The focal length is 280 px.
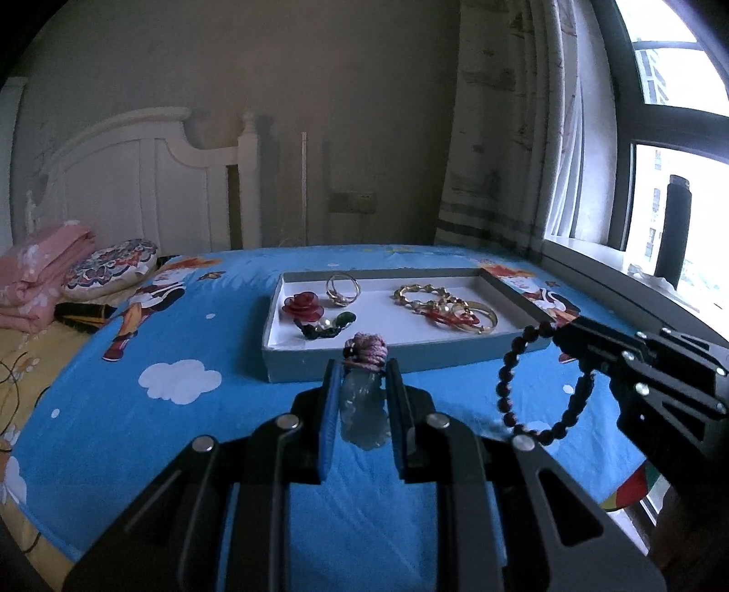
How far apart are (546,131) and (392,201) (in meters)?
0.65

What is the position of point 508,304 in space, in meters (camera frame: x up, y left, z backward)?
(-0.007, -0.192, -0.339)

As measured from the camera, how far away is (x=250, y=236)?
3.164 feet

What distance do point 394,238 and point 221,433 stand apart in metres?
1.02

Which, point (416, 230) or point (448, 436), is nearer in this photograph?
point (448, 436)

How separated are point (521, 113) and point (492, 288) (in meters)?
0.58

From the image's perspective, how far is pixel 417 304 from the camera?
336mm

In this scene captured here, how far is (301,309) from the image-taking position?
0.29m

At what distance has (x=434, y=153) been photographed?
3.206 feet

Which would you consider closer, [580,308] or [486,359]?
[486,359]

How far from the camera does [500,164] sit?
2.311 feet

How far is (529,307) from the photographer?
30.2 cm

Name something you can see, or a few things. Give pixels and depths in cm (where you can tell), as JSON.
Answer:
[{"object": "pearl", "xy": [325, 325], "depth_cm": 28.2}, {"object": "chain", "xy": [444, 308]}, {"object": "pale green stone pendant", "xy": [364, 412], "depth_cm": 11.1}, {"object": "shallow grey tray", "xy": [346, 355]}, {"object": "gold ring", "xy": [342, 286]}, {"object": "red rose brooch", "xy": [302, 306], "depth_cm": 29.5}]

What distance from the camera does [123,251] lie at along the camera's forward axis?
24.07 inches

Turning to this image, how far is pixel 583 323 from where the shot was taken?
0.405 feet

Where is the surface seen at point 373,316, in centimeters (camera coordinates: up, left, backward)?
(-1.9, -1.1, -32.1)

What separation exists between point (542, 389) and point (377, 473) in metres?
0.17

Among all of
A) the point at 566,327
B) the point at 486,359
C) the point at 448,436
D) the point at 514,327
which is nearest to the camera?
the point at 448,436
